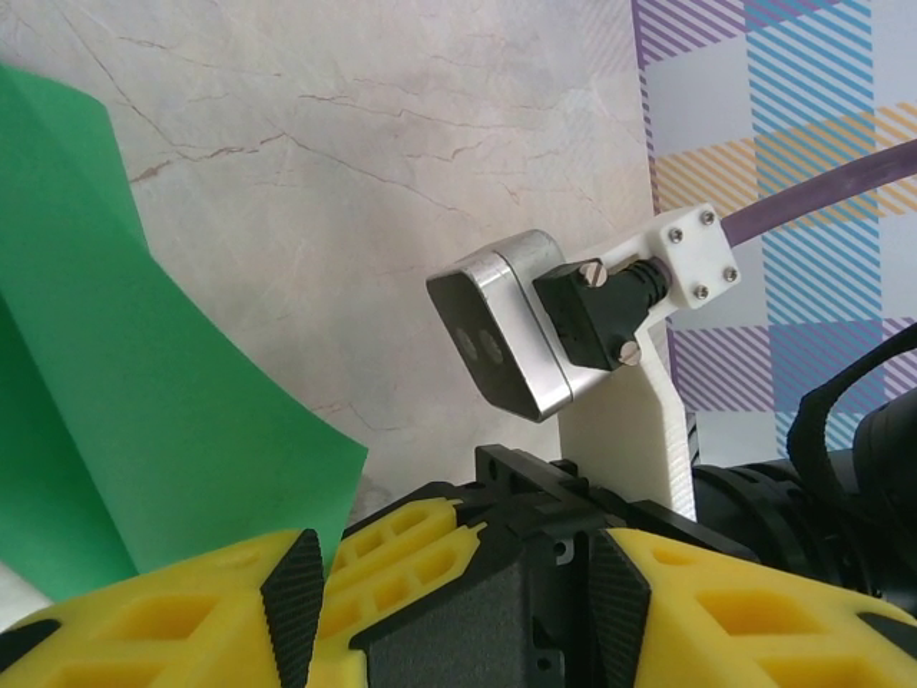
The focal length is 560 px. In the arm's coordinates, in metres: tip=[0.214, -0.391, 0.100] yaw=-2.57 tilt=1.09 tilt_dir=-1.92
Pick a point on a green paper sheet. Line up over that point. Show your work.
Green paper sheet: pixel (93, 500)
Spot straight below the gripper: (174, 512)
Gap right in the picture: about -0.019 m
Gap up in the picture: about 0.005 m
Picture right, in the arm's axes = (cos(yaw), sin(yaw)) = (cos(-2.57), sin(-2.57)) = (-0.841, -0.541)
Picture up, in the arm's axes = (-sin(yaw), cos(yaw)) = (0.541, -0.841)
Move = gap right * picture right + gap up * picture up = -0.019 * (-0.841, -0.541) + 0.005 * (0.541, -0.841) = (0.019, 0.006) m
Target = tip + move = (0.214, -0.391) + (0.019, 0.006) = (0.233, -0.385) m
Distance to move = sqrt(0.019^2 + 0.006^2) = 0.01992 m
Already lined up (within 0.02 m)? 0.01992 < 0.02, so yes
